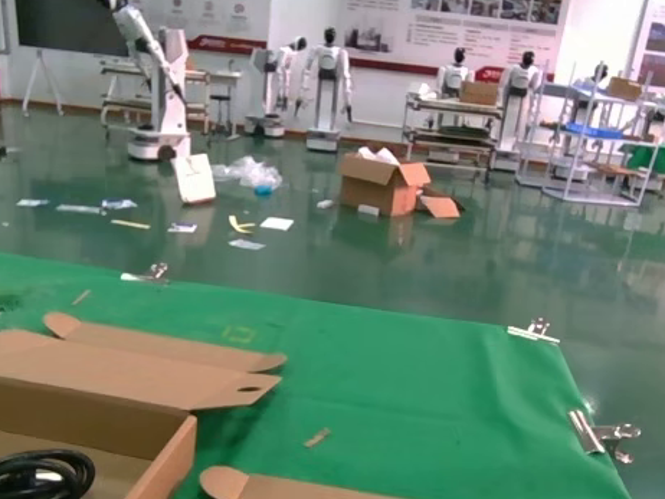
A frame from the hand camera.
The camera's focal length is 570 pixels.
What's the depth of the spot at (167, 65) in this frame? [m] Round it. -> 5.21 m
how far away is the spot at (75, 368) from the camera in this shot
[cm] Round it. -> 55 cm
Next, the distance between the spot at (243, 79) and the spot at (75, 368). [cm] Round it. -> 654 cm
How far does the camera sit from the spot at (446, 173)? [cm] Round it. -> 613 cm
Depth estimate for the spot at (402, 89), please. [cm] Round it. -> 654 cm
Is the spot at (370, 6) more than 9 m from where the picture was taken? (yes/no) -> no
